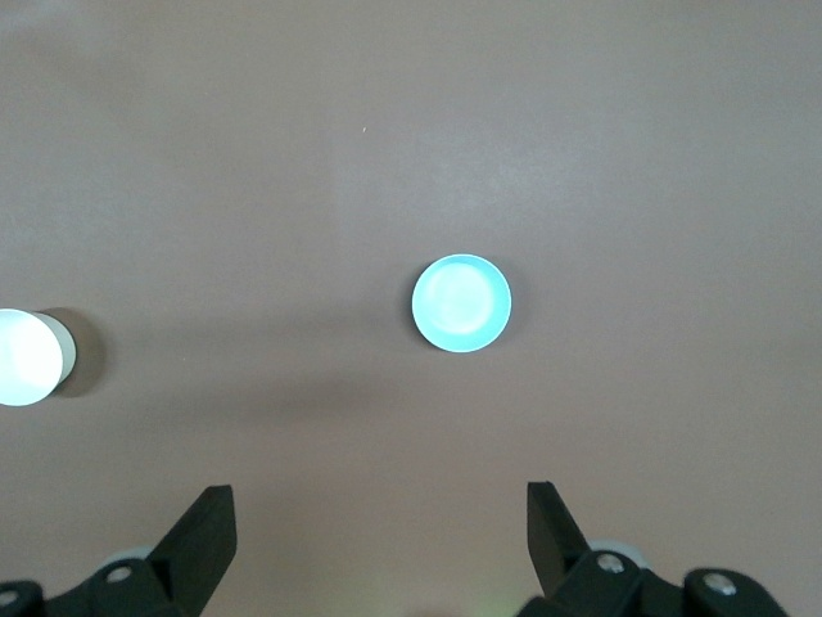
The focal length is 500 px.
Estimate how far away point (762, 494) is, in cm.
68.9
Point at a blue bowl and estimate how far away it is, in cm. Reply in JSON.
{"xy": [461, 304], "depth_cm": 63.9}
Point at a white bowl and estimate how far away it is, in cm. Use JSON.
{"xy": [23, 355], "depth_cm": 61.0}
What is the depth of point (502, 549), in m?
0.697
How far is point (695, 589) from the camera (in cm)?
9.4
